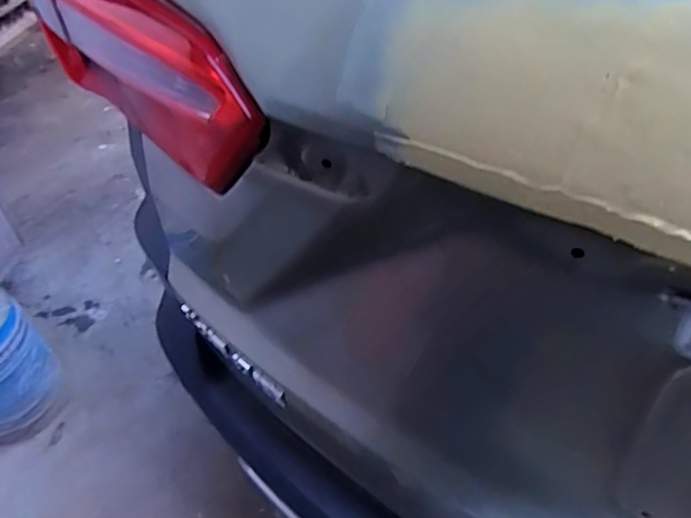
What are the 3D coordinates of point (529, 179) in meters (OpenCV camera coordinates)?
(0.084, -0.036, 0.270)

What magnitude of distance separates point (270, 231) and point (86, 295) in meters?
1.428

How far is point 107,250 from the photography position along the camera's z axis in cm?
183.9

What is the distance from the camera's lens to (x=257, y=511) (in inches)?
51.89

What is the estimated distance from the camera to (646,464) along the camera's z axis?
0.378 meters

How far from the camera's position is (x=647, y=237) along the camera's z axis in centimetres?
25.4

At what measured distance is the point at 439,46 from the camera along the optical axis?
278 mm

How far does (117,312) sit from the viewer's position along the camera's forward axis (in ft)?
5.419

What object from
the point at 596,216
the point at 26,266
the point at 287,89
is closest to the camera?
the point at 596,216

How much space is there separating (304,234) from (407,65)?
176 mm

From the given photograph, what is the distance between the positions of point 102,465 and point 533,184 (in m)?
1.414

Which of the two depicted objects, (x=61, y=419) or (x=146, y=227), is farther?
(x=61, y=419)

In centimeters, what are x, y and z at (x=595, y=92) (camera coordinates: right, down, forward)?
(10.1, -6.7, 23.9)

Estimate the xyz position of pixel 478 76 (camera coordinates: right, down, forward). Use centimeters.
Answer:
(6.1, -8.4, 27.0)

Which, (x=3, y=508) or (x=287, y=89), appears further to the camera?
(x=3, y=508)

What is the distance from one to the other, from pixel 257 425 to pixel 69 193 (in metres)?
1.539

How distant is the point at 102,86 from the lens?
54.3cm

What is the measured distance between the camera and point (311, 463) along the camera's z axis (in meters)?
0.675

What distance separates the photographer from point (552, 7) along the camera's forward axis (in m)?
0.242

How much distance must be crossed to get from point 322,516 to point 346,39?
53.7 cm

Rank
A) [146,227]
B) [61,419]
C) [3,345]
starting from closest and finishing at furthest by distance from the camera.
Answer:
[146,227], [3,345], [61,419]

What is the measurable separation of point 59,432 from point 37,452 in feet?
0.212

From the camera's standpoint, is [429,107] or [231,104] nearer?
[429,107]
